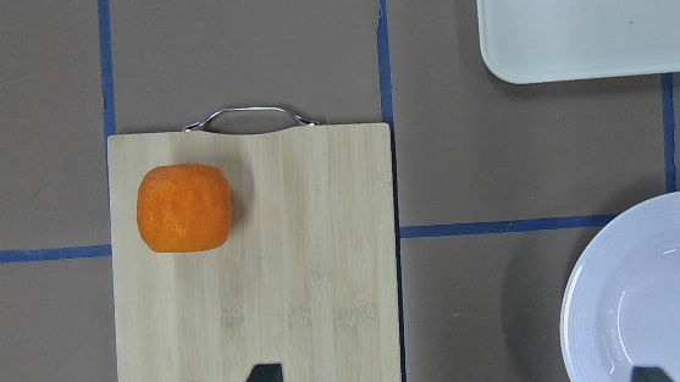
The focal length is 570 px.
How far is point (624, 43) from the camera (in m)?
0.482
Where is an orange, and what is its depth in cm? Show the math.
Position in the image: (183, 205)
Endpoints: (137, 208), (231, 208)
Size in the image = 231 − 137 = 94 px
Actual size ≈ 6.7 cm
Distance = focal length × actual size / size in the image = 570 × 6.7 / 94 = 40.6 cm
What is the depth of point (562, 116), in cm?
48.6
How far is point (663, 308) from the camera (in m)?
0.483
